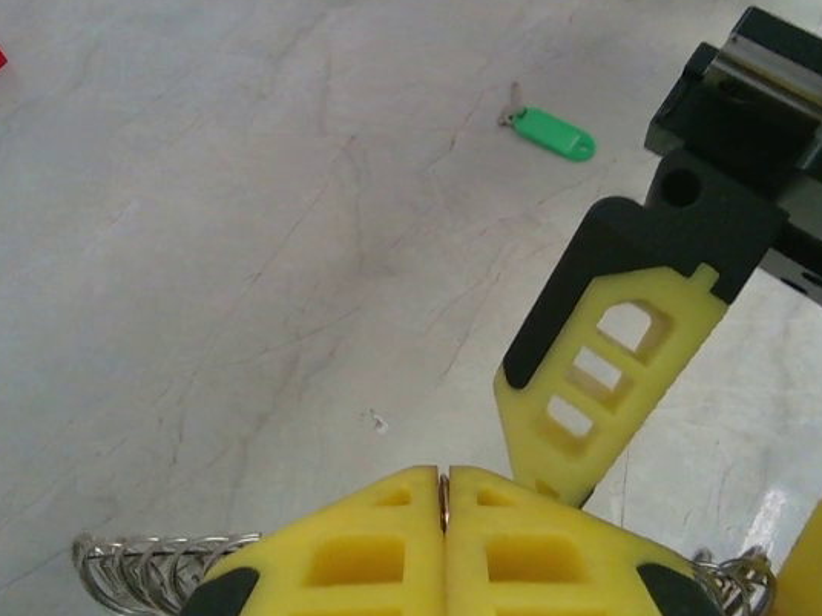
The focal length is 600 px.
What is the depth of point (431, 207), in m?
0.306
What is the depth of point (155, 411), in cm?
24.5
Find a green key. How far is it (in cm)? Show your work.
Pixel: (535, 126)
Edges: (510, 104), (588, 159)
Span in the image = √((588 - 510)² + (159 - 104)²) = 95 px
True span ≈ 5.6 cm
Distance from the camera = focal length · true span / span in the image = 600 · 5.6 / 95 = 35.4 cm
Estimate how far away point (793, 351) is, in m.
0.272
